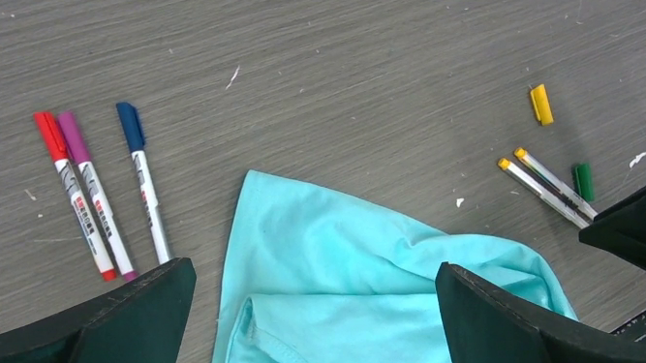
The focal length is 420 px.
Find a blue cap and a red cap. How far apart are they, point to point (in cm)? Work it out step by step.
Blue cap: pixel (127, 111), depth ≈ 33.2 cm
Red cap: pixel (44, 119), depth ≈ 31.7 cm
Gap across the image ≈ 5.8 cm
Depth gap = 33.2 − 31.7 = 1.5 cm
Total distance = √(gap across the image² + depth gap²) = √(5.8² + 1.5²) = 6.0 cm
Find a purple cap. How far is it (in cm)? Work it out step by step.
Location: (78, 153)
Opposite edges: (62, 113), (82, 162)
Span in the image = √((82 − 62)² + (162 − 113)²) = 53 px
True span ≈ 4.1 cm
Depth = focal length × true span ÷ span in the image = 420 × 4.1 ÷ 53 = 32.5 cm
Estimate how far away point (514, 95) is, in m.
0.434
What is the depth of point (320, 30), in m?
0.390
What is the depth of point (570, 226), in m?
0.435
